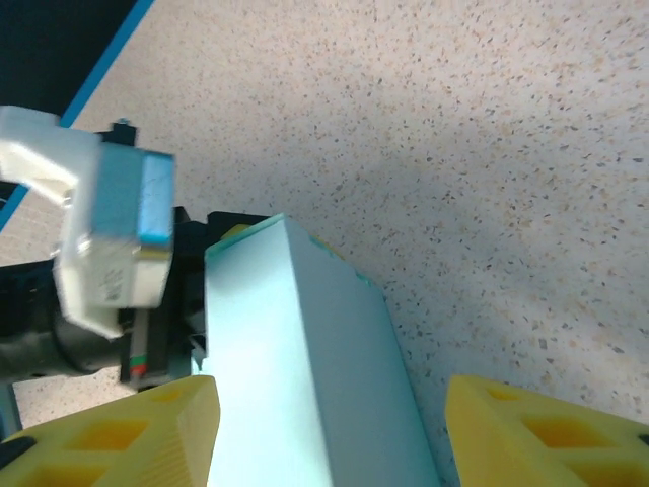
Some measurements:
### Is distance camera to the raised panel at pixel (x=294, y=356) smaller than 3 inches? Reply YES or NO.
NO.

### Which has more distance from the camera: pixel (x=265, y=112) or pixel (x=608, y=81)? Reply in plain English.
Pixel (x=265, y=112) is farther.

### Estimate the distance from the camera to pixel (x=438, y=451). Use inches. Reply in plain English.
Roughly 7.5 inches from the viewpoint.

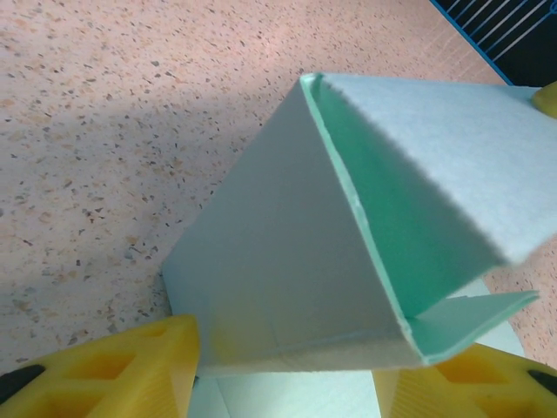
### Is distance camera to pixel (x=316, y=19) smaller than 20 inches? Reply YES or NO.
YES.

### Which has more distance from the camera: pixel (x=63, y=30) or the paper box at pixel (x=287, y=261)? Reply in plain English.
Pixel (x=63, y=30) is farther.

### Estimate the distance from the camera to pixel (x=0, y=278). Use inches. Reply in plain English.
Roughly 4.3 inches from the viewpoint.

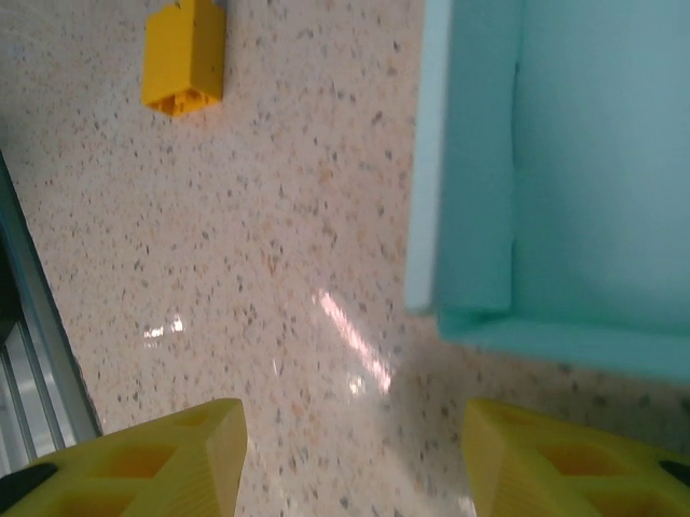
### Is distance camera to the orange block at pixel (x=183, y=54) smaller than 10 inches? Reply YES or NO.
YES.

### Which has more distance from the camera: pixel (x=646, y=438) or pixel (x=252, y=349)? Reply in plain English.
Pixel (x=252, y=349) is farther.

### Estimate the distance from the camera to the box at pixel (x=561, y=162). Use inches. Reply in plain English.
Roughly 3.9 inches from the viewpoint.

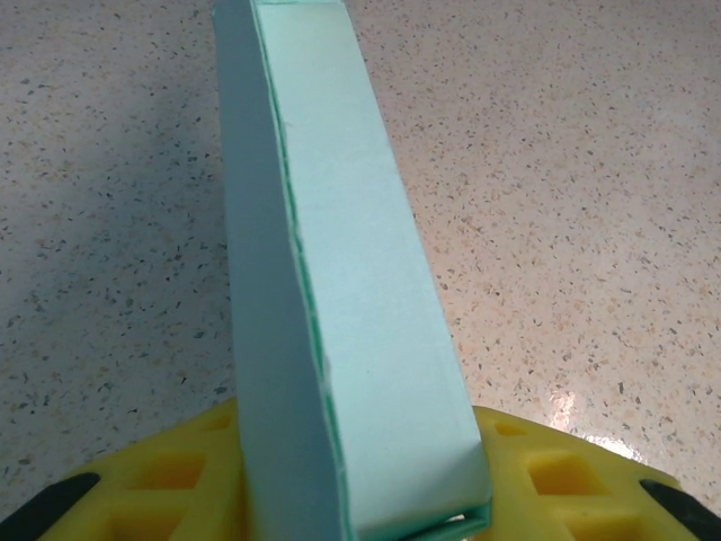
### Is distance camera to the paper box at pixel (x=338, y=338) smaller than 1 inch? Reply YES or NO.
NO.

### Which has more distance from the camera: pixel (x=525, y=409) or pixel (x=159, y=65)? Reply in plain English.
Pixel (x=159, y=65) is farther.

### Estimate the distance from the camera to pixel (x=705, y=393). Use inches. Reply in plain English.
Roughly 8.3 inches from the viewpoint.

